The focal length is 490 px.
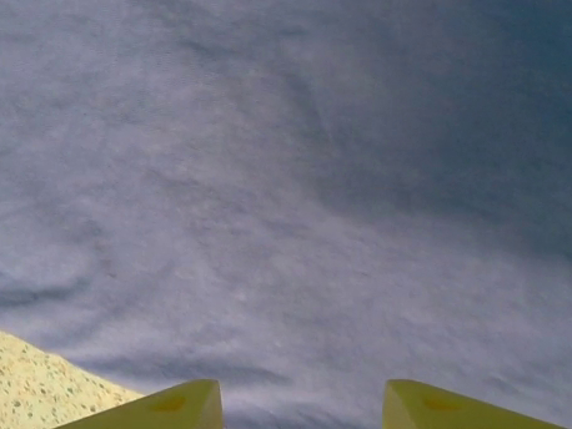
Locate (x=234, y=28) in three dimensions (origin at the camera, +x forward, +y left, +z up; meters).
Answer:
(0.137, 0.014, 0.052)

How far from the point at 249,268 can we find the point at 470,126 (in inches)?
3.01

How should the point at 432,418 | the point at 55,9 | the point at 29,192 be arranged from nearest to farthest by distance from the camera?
the point at 432,418 < the point at 55,9 < the point at 29,192

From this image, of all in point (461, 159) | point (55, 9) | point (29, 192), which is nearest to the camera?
point (461, 159)

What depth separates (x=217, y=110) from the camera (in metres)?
0.145

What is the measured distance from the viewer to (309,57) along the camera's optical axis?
0.131 metres

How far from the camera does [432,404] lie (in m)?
0.078

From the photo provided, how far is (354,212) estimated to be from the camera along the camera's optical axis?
5.35 inches

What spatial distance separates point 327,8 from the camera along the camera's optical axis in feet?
0.415

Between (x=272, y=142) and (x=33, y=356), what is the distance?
0.144 meters

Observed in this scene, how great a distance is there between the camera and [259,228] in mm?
149

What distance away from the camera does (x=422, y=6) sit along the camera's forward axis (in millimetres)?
118

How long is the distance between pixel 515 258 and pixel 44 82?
159mm

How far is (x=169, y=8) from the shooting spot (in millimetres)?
144

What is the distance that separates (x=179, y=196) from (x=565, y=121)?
110 millimetres

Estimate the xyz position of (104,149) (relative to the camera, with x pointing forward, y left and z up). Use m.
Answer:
(0.165, 0.061, 0.022)

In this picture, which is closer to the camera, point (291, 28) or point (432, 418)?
point (432, 418)

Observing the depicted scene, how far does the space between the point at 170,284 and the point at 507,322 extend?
106mm

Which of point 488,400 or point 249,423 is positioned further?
point 249,423

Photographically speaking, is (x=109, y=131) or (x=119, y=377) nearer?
(x=109, y=131)

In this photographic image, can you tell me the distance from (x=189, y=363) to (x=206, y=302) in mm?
26

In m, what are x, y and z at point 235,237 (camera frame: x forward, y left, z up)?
(0.153, 0.016, -0.007)

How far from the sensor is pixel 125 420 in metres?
0.072
